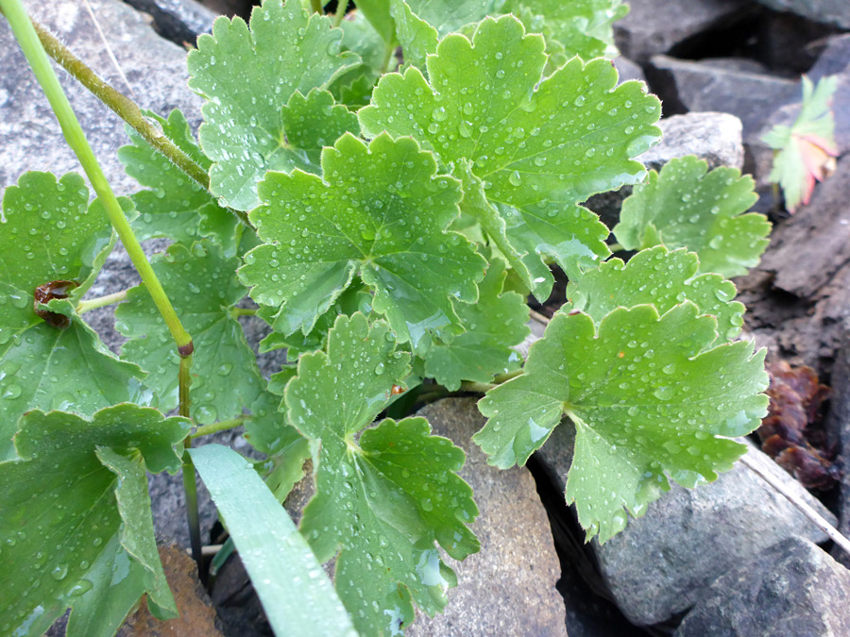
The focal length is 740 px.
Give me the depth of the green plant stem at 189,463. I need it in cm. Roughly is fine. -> Somewhere near 14 cm.
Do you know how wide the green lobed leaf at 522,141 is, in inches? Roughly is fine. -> Close to 2 in.
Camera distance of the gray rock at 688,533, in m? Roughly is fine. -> The gray rock at 688,533 sits about 0.15 m away.
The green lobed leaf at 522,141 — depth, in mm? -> 131 mm, roughly.
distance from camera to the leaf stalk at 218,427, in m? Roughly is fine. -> It's roughly 0.14 m from the lens.
